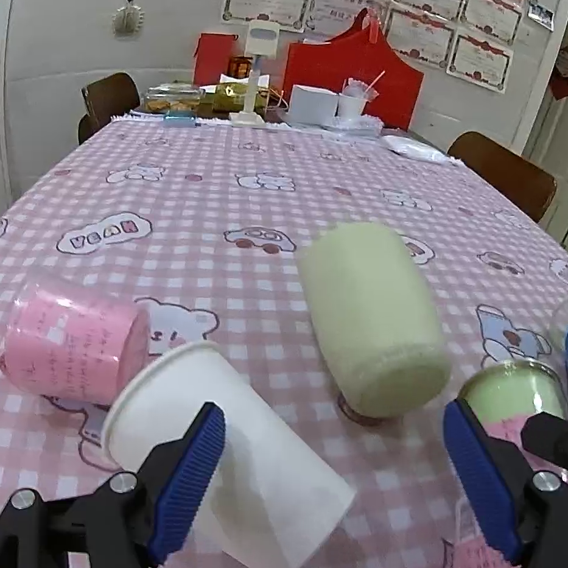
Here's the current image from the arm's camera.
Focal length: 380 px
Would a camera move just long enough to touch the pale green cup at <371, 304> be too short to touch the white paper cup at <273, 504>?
no
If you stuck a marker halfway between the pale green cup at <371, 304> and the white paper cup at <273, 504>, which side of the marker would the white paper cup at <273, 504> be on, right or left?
left
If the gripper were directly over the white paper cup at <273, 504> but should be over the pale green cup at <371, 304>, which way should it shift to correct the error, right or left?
right
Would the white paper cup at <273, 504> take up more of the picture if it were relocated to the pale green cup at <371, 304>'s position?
no
